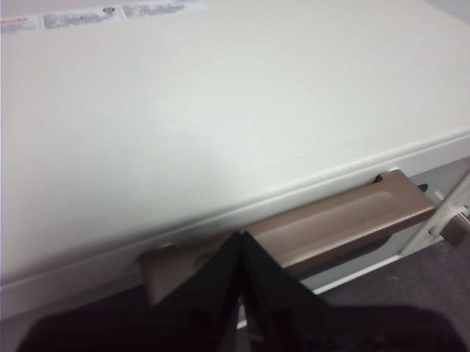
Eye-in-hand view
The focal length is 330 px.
1. how far do the fingers have to go forward to get to the handle located at (x=319, y=232)
21 millimetres
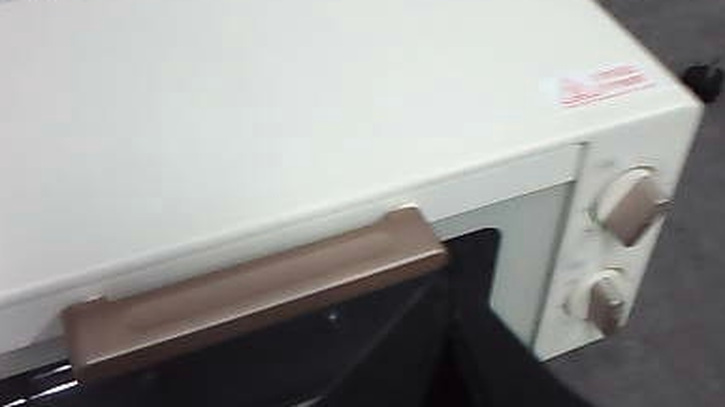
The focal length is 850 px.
2. how far do the fingers have to go forward to get to the handle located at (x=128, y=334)
140 millimetres
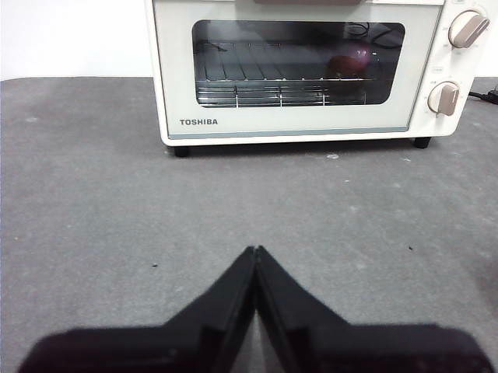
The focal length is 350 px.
3. how far do the fingers have to go forward to get to the oven
304 millimetres
